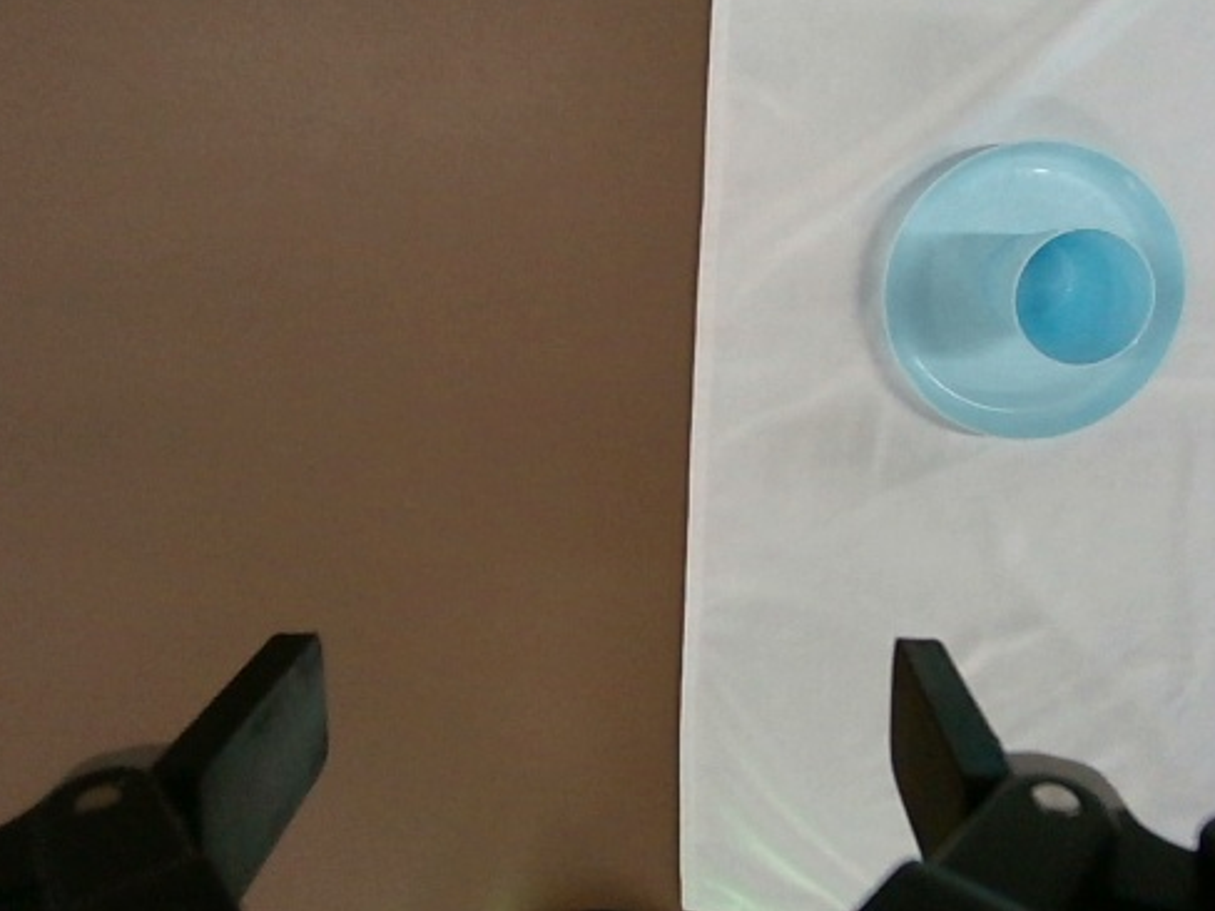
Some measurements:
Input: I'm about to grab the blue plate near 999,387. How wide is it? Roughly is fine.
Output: 0.19 metres.
